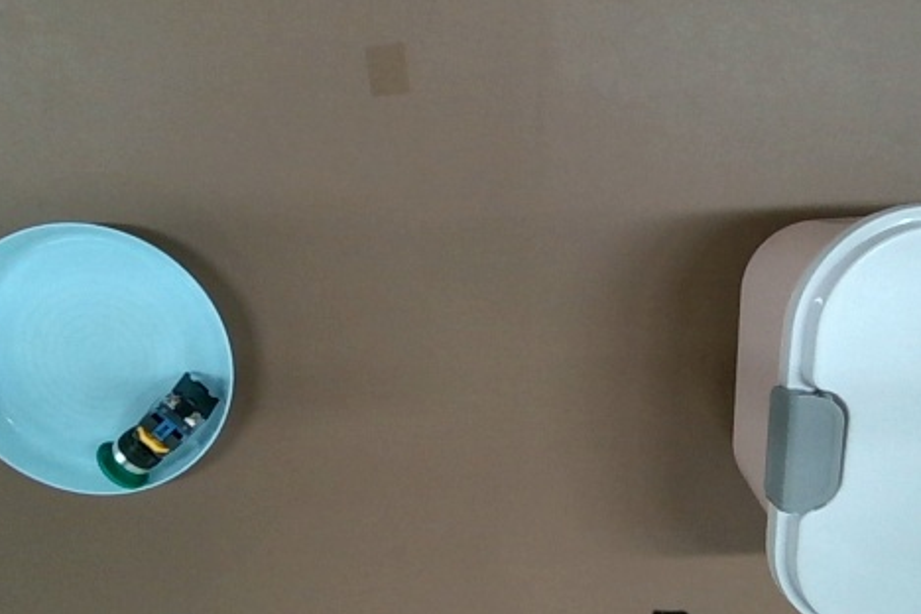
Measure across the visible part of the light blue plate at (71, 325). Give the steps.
Actual span ≈ 18.3 cm
Edge pixels: (86, 225), (86, 492)
Apparent span = 492 − 225 = 267 px
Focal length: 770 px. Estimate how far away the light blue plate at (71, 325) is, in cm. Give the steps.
Distance = focal length × actual span / apparent span = 770 × 18.3 / 267 = 52.8 cm
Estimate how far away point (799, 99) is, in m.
0.484
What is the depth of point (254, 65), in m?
0.466
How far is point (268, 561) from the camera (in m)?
0.563
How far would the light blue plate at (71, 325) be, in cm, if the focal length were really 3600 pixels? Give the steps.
Distance = focal length × actual span / apparent span = 3600 × 18.3 / 267 = 246.7 cm
